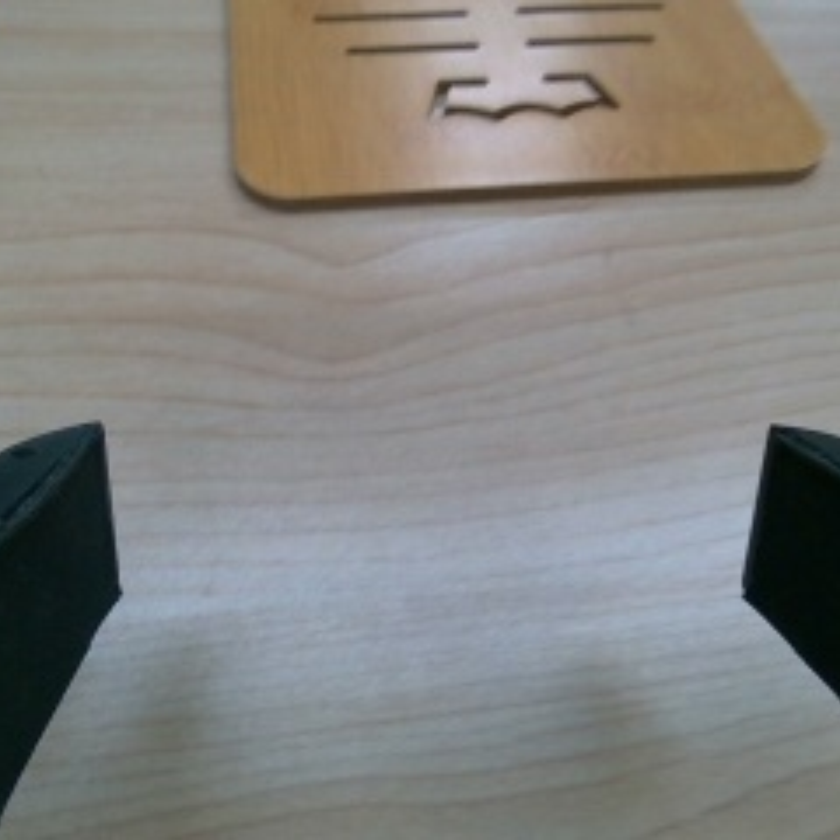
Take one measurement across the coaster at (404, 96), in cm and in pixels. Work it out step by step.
Real size ≈ 14.1 cm
Opposite edges: (232, 101), (799, 101)
Apparent size = 799 - 232 = 567 px
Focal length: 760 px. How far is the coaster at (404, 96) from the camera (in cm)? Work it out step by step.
Depth = focal length · real size / apparent size = 760 · 14.1 / 567 = 18.9 cm
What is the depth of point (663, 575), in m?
0.13
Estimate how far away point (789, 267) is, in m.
0.16
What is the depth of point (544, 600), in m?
0.12
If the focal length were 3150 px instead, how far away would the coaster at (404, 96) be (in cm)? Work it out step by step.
Depth = focal length · real size / apparent size = 3150 · 14.1 / 567 = 78.3 cm
